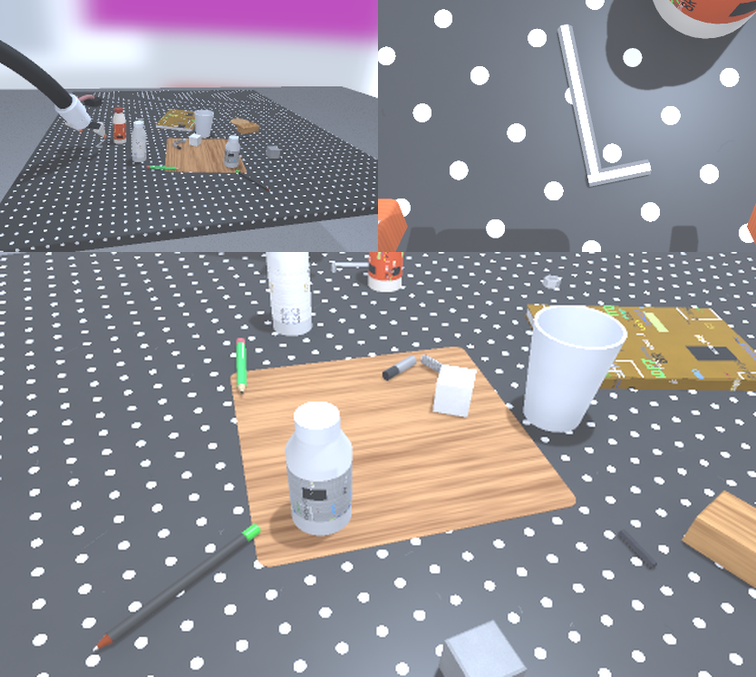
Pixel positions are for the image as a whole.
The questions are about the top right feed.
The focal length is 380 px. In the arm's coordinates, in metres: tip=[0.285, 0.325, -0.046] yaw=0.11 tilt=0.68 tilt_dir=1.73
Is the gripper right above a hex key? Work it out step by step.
Hex key: at (586, 119)
Going straight down, the gripper lands at: (582, 199)
Offset right in the picture ~ 0.000 m
Offset up in the picture ~ 0.030 m
Picture right, in the arm's axes = (cos(yaw), sin(yaw)) = (cos(0.11), sin(0.11)) = (0.994, 0.110)
Picture up, in the arm's axes = (-sin(yaw), cos(yaw)) = (-0.110, 0.994)
Move = offset right * picture right + offset up * picture up = 0.000 * (0.994, 0.110) + 0.030 * (-0.110, 0.994) = (-0.003, 0.030) m
Target = tip + move = (0.285, 0.325) + (-0.003, 0.030) = (0.282, 0.355) m
Distance to move = sqrt((-0.003)**2 + 0.030**2) = 0.030 m
Lined up (within 0.02 m)? 0.030 >= 0.02, so no
